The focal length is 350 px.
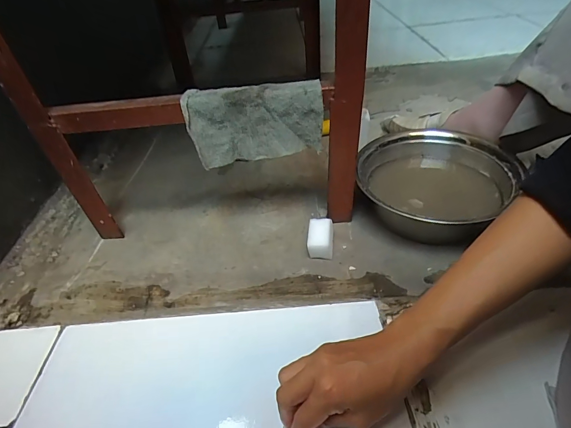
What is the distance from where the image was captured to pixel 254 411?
13.89 inches

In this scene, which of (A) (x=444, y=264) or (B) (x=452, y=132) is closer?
(A) (x=444, y=264)

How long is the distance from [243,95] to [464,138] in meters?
0.37

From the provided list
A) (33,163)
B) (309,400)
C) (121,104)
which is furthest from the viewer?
(33,163)

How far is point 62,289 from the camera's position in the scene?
19.32 inches

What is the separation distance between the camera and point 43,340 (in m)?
0.43

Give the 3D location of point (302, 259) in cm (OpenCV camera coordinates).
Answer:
(2.4, 6.6, 50.0)

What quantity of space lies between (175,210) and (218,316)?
24.0 centimetres

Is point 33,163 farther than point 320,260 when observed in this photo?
Yes

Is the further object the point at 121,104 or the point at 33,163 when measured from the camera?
the point at 33,163

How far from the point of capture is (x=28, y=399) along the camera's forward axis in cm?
37.7

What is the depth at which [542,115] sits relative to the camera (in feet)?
1.52

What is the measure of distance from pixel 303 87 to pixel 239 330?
30.2 centimetres

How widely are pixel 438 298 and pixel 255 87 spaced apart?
1.004ft

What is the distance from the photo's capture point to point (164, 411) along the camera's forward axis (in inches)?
14.27

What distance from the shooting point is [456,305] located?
0.30 metres

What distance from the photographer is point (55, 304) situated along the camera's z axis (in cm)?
47.2

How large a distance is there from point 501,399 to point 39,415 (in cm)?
46.7

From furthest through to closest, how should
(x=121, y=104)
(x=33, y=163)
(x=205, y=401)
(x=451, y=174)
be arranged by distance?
(x=33, y=163), (x=451, y=174), (x=121, y=104), (x=205, y=401)

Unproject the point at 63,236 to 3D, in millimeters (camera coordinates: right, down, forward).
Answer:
(-381, 38, 599)

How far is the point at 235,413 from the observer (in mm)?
354

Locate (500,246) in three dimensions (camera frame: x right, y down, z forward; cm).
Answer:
(19.2, 2.9, 31.1)

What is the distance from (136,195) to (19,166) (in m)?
0.21
